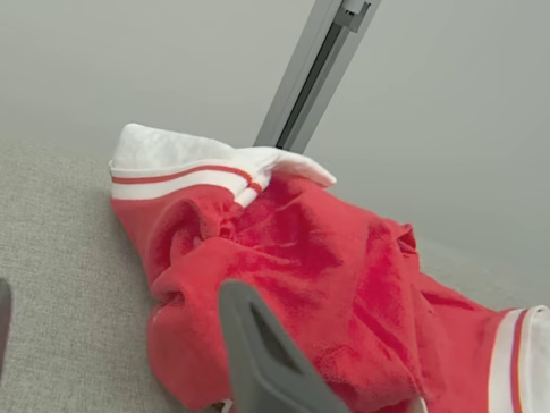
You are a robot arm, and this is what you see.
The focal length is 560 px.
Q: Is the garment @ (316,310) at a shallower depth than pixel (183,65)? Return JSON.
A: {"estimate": true}
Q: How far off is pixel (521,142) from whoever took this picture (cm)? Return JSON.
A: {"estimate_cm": 84.4}
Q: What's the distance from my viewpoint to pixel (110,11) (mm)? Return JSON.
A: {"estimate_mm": 644}
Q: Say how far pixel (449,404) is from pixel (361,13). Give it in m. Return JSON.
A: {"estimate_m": 0.565}
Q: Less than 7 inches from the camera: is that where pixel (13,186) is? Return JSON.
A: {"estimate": false}
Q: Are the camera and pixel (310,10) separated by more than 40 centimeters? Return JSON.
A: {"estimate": true}
